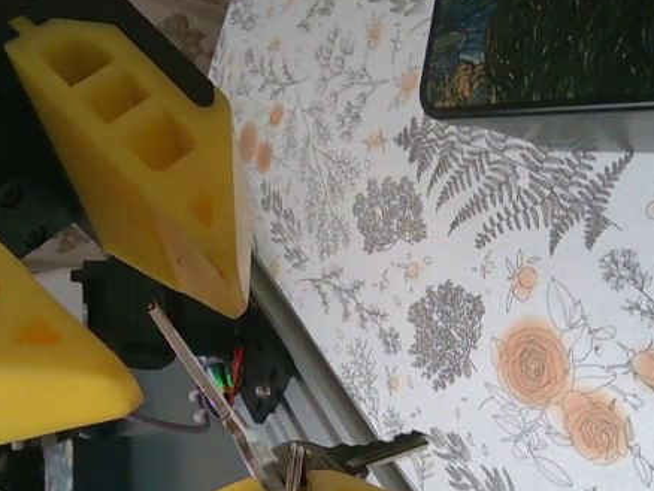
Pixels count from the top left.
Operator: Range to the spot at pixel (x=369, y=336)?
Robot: Around 39.2 centimeters.
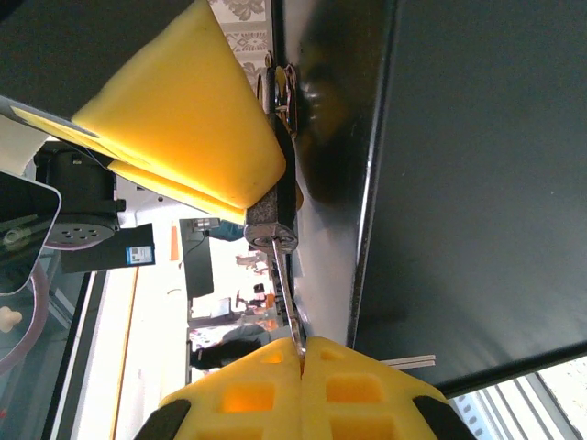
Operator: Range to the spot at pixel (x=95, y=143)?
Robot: Around 8.5 centimeters.
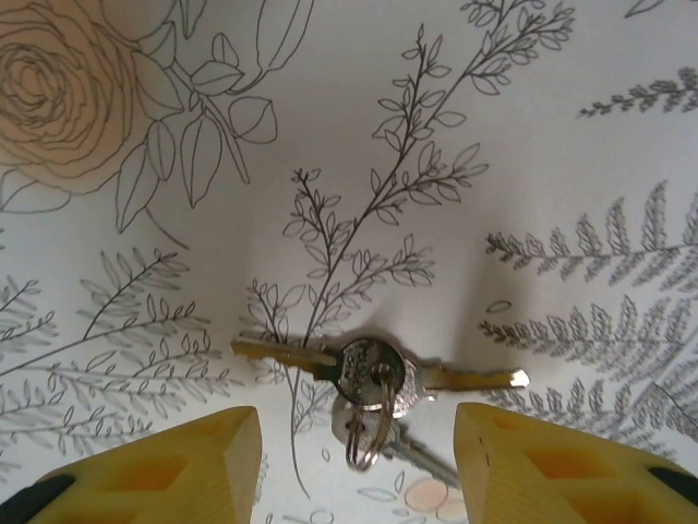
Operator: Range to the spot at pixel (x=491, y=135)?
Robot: Around 7.9 centimeters.
